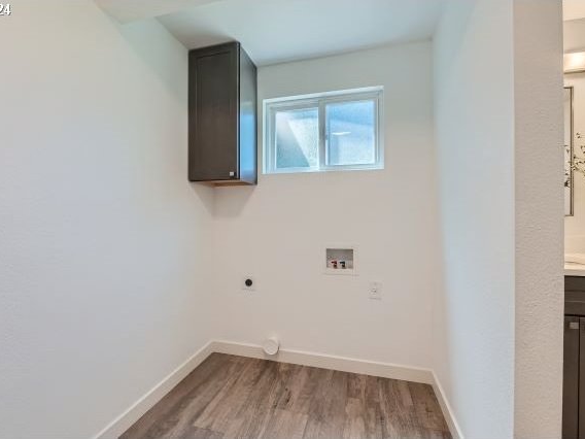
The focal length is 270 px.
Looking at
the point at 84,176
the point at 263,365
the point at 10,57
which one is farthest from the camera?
the point at 263,365

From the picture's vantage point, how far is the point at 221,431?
1.47 metres

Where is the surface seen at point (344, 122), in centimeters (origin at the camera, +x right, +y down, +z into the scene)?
(43, -80, 219)

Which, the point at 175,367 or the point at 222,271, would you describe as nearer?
the point at 175,367

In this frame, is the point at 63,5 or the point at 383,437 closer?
the point at 63,5

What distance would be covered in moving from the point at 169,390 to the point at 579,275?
238 centimetres

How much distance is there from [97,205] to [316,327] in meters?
1.70

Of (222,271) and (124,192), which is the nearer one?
(124,192)

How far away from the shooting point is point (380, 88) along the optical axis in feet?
6.71

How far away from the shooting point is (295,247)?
2184 millimetres

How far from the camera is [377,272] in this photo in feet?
6.60

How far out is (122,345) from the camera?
149 centimetres

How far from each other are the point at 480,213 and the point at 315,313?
1.43 m

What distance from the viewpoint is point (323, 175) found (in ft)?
6.92

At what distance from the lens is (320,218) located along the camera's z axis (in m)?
2.12

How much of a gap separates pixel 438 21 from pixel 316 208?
1.47 m

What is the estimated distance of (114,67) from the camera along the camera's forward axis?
1.46m

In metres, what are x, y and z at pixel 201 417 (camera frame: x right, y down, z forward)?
(-0.54, 1.17, 1.57)

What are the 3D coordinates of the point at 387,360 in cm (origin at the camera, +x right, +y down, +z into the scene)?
(71, 105, 197)

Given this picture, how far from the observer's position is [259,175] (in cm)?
227

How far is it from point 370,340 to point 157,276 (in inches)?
63.1

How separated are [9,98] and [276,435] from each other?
1969 mm

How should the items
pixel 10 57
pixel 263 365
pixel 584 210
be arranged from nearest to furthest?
pixel 10 57 < pixel 584 210 < pixel 263 365
